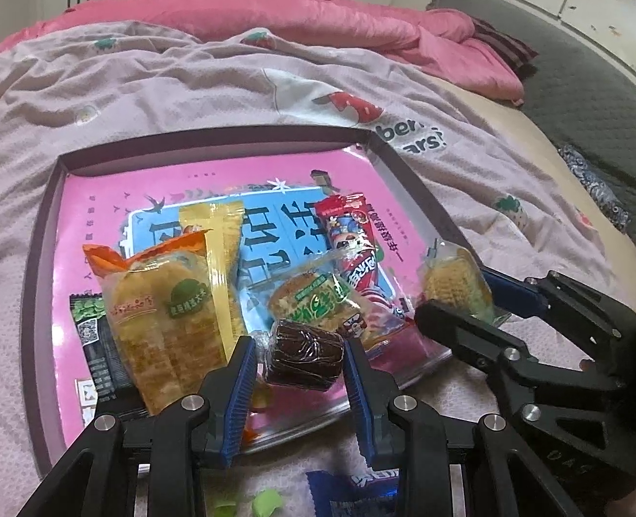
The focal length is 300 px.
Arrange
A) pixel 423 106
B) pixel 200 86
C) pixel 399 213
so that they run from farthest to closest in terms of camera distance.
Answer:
1. pixel 423 106
2. pixel 200 86
3. pixel 399 213

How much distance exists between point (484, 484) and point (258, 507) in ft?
0.324

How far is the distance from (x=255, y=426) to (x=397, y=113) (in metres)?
0.356

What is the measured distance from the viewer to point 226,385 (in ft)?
0.278

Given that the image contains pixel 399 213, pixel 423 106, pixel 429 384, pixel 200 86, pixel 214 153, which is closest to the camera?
pixel 429 384

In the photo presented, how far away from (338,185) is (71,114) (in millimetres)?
307

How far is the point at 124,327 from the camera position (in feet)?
0.285

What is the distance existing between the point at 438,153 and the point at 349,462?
33.4cm

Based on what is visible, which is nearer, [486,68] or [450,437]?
[450,437]

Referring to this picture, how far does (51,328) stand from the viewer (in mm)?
119

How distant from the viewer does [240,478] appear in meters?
0.113

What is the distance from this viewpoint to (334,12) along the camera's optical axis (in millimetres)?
570

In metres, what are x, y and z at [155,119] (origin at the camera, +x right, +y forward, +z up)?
(-0.161, 0.247, 0.141)

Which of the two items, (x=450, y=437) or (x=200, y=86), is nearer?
(x=450, y=437)

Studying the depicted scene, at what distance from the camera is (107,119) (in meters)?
0.234

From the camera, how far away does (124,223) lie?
0.588 ft

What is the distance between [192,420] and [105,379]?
0.245 ft

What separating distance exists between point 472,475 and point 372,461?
30mm

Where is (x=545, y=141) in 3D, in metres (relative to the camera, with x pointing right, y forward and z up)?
(0.952, 0.917, 0.492)

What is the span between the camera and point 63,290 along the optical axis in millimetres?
135

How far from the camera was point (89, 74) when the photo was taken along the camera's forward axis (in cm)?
24.4

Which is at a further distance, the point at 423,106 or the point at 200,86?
the point at 423,106

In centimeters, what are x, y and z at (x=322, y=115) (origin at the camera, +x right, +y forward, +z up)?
(0.7, 33.3, 17.1)
